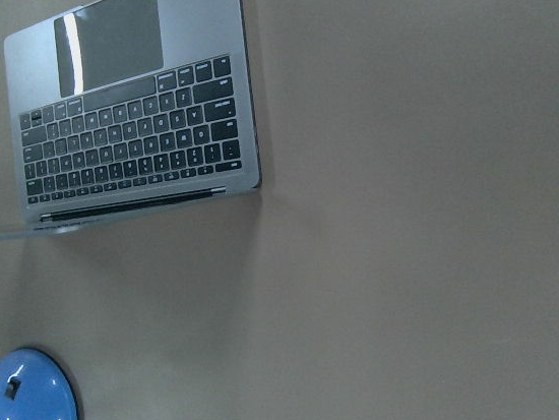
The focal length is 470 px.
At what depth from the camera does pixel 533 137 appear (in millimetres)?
324

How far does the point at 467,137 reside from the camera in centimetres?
34.1

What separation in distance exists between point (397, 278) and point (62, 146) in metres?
0.37

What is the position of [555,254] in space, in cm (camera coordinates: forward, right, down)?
(32.0, 18.7, 3.0)

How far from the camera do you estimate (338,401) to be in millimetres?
386

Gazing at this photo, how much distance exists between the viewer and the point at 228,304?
1.399 ft

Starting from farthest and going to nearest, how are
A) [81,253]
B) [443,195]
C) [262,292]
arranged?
[81,253], [262,292], [443,195]

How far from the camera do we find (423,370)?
1.173ft

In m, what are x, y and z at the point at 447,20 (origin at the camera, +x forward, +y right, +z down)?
(0.344, 0.123, -0.138)

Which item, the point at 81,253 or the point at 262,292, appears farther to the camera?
the point at 81,253

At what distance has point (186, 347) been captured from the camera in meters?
0.45

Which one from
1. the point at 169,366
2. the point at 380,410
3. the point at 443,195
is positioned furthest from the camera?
the point at 169,366

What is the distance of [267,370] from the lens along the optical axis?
1.351 ft

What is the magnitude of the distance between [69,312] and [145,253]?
0.13 m

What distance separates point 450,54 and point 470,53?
1.3 centimetres

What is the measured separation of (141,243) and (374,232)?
0.23 m

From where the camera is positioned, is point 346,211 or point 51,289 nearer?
point 346,211

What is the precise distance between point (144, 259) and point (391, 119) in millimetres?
270

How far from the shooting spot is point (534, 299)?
12.82 inches

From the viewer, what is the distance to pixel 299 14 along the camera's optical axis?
391 millimetres

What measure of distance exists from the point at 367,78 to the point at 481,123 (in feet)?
0.30

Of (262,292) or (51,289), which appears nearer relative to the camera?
(262,292)

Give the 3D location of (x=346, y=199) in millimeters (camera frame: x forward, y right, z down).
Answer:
(379, 54, -8)
